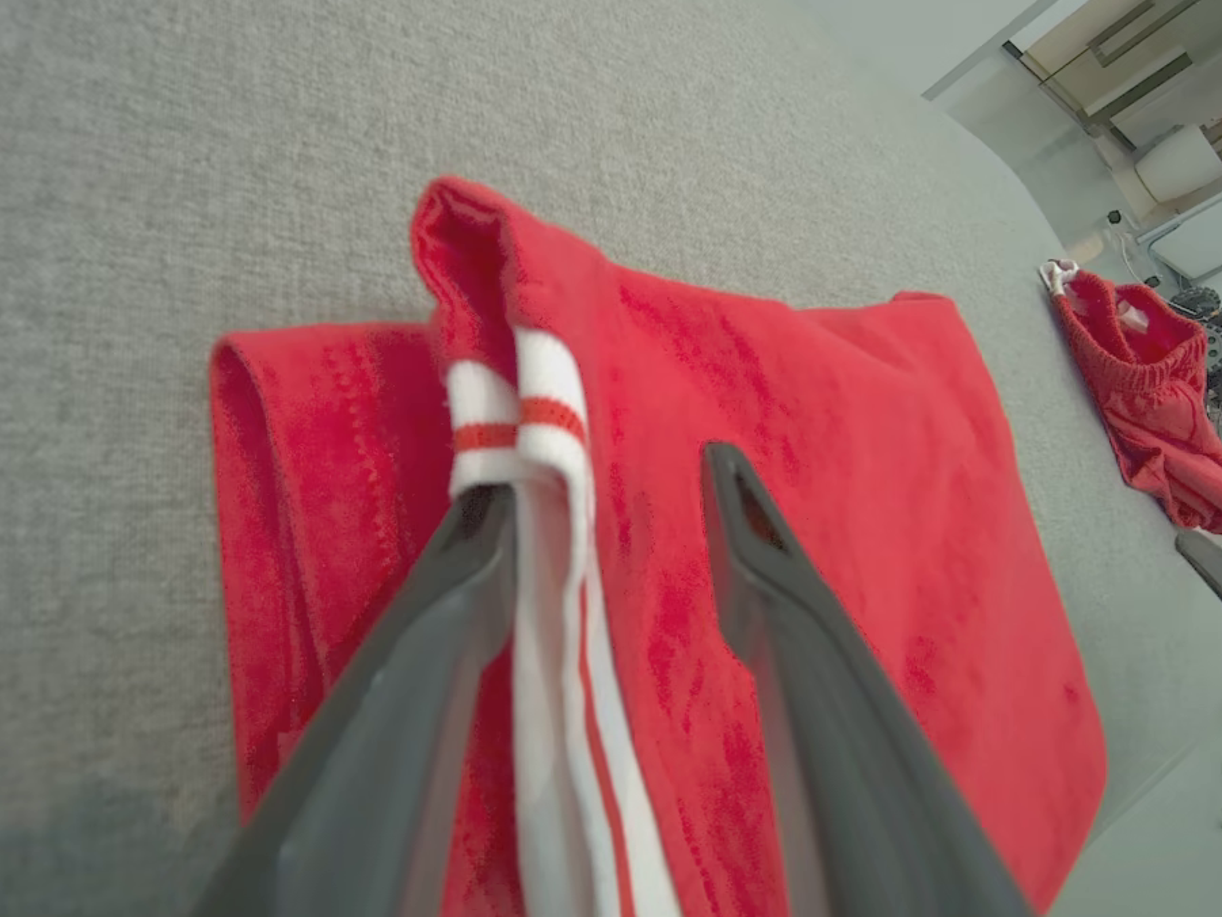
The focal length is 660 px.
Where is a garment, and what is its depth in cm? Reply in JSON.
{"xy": [1137, 343], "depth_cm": 37.5}
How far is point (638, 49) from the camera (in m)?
0.214
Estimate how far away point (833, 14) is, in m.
0.721
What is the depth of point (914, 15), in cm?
72.7
